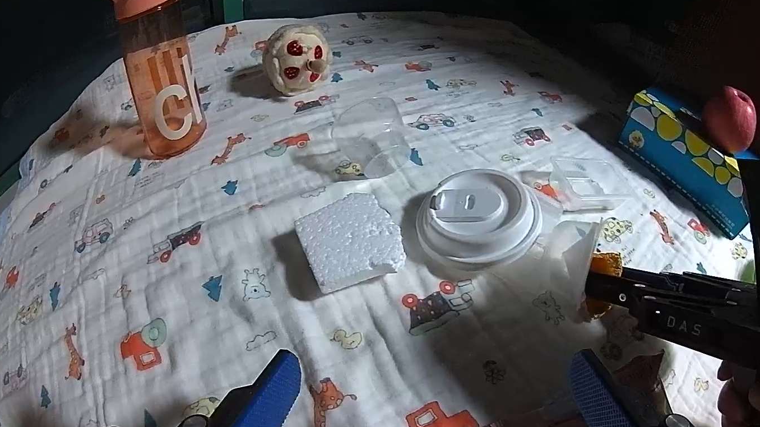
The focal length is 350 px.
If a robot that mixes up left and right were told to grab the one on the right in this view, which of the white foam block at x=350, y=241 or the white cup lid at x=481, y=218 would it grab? the white foam block
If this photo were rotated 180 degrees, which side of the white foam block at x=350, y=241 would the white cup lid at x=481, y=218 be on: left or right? left
